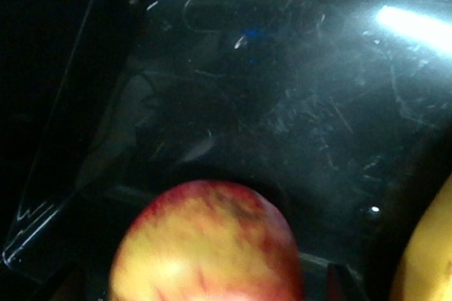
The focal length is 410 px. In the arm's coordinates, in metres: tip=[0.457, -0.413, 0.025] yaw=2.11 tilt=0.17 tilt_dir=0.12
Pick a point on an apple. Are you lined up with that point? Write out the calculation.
Apple: at (206, 282)
Spot straight below the gripper: (205, 285)
Error right in the picture: about 0.005 m
Error up in the picture: about 0.020 m
Picture right, in the arm's axes = (cos(yaw), sin(yaw)) = (cos(2.11), sin(2.11)) = (-0.513, 0.858)
Picture up, in the arm's axes = (-sin(yaw), cos(yaw)) = (-0.858, -0.513)
Move = error right * picture right + error up * picture up = 0.005 * (-0.513, 0.858) + 0.020 * (-0.858, -0.513) = (-0.020, -0.006) m
New position = tip + move = (0.457, -0.413) + (-0.020, -0.006) = (0.437, -0.419) m
Distance to move = sqrt((-0.020)^2 + (-0.006)^2) = 0.021 m
Lined up (within 0.02 m)? 0.021 >= 0.02, so no
